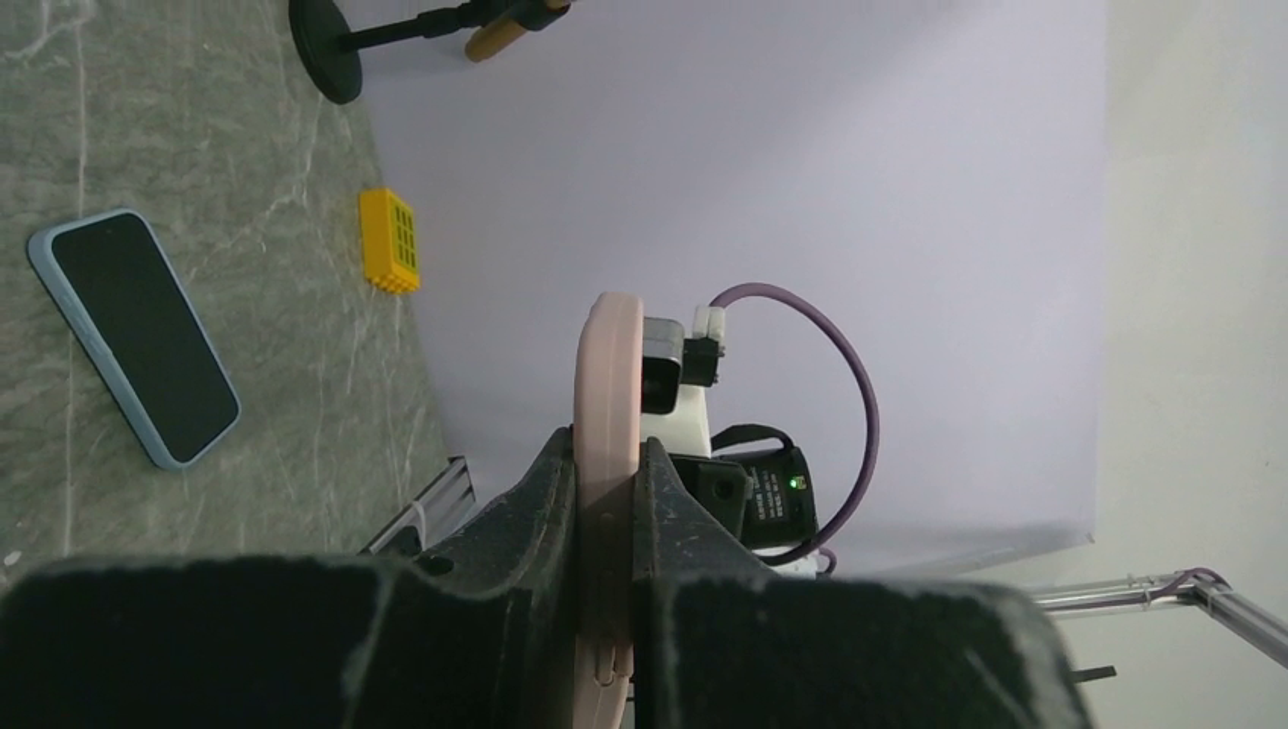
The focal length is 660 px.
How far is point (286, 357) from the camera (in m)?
0.534
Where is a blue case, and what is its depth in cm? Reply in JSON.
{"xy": [46, 266], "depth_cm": 33.4}
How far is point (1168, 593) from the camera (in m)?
0.813
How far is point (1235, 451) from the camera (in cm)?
92.7
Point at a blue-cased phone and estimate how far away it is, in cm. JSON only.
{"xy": [101, 261], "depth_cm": 36.1}
